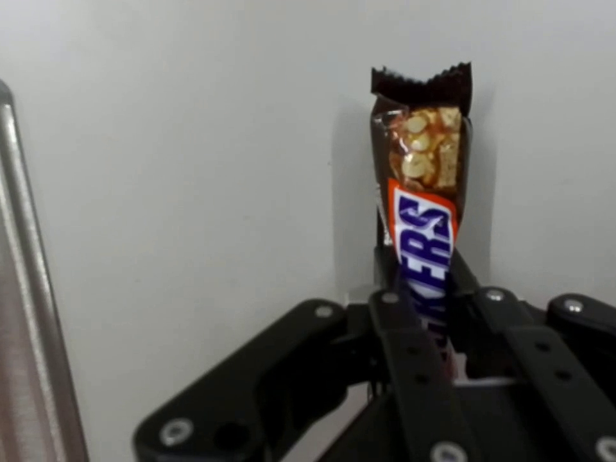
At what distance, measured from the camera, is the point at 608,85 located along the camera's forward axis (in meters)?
0.157

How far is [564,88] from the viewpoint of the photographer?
0.159 meters

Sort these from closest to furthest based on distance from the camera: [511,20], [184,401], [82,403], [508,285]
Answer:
[184,401] → [511,20] → [508,285] → [82,403]

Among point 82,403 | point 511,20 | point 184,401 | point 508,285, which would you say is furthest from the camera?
point 82,403

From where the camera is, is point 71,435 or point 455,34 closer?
point 455,34

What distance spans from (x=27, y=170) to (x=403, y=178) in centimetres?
13.7

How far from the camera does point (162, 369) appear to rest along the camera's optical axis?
0.195 meters

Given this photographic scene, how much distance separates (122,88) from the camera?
16.9 centimetres

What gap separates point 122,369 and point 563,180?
18.7cm

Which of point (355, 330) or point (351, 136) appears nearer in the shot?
point (355, 330)

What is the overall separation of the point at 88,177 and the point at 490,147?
0.147m

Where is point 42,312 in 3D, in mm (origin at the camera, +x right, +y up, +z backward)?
(-103, -32, -189)

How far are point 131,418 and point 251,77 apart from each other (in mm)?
148

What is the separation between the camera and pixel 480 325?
11.6 cm

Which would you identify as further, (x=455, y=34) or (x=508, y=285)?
(x=508, y=285)

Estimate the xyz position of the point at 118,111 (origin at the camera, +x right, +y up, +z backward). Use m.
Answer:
(-0.068, 0.043, -0.171)

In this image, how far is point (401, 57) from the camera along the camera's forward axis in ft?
0.524

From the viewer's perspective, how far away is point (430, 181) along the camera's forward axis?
0.454ft

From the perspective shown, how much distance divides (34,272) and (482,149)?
17.4 centimetres

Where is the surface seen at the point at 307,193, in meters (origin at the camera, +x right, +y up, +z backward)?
(0.000, 0.014, -0.173)

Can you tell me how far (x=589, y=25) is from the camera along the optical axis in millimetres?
153

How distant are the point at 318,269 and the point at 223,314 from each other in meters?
0.042

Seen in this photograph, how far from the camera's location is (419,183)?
0.139 m
